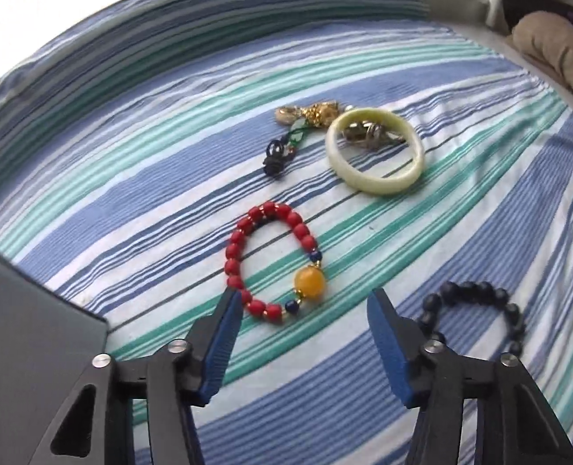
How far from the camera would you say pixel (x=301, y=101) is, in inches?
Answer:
Pixel (x=301, y=101) sits about 8.3 inches away.
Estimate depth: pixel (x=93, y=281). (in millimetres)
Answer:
The depth is 145 millimetres.
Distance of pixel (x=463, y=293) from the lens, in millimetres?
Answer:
Approximately 129 millimetres.
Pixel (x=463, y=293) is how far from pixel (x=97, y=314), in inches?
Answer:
Around 8.7 inches.
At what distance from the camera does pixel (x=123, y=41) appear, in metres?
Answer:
It's about 0.226 metres away.
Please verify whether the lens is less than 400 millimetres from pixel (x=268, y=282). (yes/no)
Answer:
Yes.
